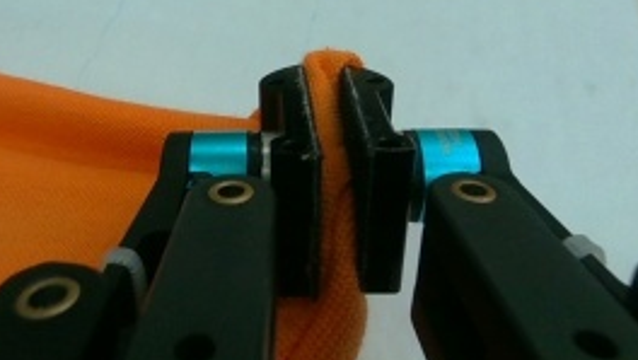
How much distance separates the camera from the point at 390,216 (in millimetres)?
88

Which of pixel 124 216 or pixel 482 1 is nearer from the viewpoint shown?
pixel 124 216

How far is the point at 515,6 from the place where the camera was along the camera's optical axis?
0.681 feet

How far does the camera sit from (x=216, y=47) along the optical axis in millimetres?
182

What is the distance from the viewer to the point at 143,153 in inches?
5.73

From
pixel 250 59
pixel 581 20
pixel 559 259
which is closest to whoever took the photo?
pixel 559 259

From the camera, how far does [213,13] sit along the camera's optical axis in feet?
0.62

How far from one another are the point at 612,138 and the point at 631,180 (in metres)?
0.01

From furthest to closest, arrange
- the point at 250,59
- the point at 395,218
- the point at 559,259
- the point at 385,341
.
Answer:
the point at 250,59
the point at 385,341
the point at 395,218
the point at 559,259

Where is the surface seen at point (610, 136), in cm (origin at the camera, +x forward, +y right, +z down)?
(18.0, 9.6, -1.5)

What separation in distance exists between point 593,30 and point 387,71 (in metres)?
0.09

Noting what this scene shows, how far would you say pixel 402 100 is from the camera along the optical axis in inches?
7.02

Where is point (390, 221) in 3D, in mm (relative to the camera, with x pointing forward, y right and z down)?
(89, 12, 7)

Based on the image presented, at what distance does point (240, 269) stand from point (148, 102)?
4.77 inches

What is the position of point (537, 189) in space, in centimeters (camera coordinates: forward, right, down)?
(16.7, 6.7, 0.3)

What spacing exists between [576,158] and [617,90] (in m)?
0.04

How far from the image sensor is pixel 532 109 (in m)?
0.18

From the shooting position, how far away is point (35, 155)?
150 mm

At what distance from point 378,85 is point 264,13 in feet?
0.34

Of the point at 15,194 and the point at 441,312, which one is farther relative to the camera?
the point at 15,194

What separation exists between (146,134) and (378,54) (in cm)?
8.9

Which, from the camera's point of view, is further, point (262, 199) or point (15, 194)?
point (15, 194)

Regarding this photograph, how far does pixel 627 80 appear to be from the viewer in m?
0.19
